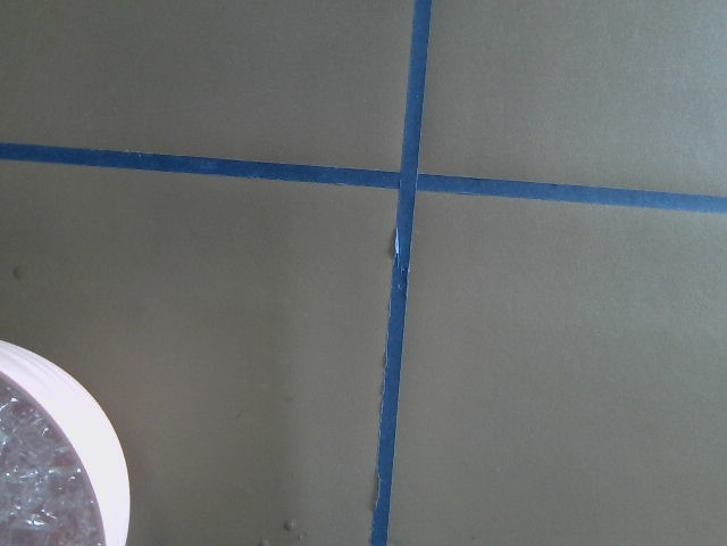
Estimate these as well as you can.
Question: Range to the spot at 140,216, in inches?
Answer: 13 in.

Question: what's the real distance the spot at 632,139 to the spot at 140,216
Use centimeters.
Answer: 30 cm or so.

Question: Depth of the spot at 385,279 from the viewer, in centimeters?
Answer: Estimated at 32 cm.

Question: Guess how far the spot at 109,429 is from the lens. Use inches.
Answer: Its depth is about 11 in.

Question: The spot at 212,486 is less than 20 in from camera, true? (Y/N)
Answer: Y

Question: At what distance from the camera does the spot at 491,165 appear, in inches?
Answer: Estimated at 13 in.

